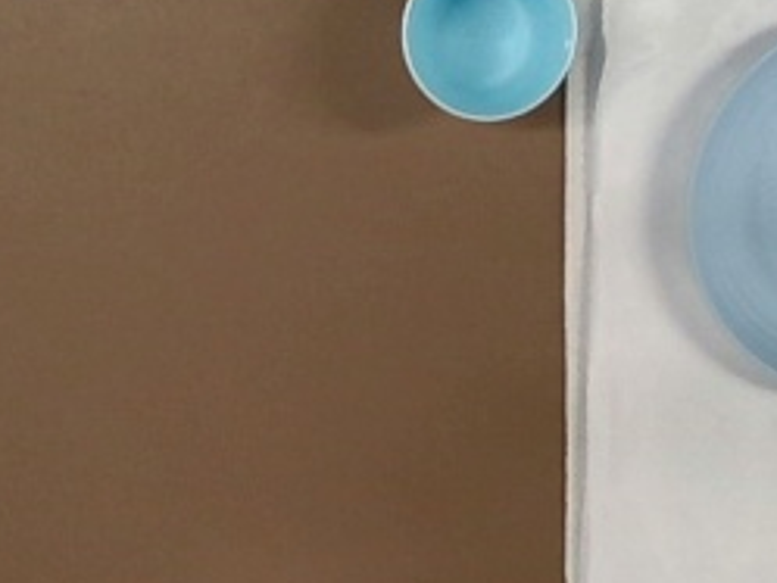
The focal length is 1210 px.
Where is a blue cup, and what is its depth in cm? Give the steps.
Location: (491, 20)
Opposite edges: (404, 32), (575, 32)
Apparent size = 575 − 404 = 171 px
True size ≈ 8.1 cm
Depth = focal length × true size ÷ apparent size = 1210 × 8.1 ÷ 171 = 57.3 cm
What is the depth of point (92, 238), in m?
0.64
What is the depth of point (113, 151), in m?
0.63
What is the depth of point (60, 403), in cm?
65.7
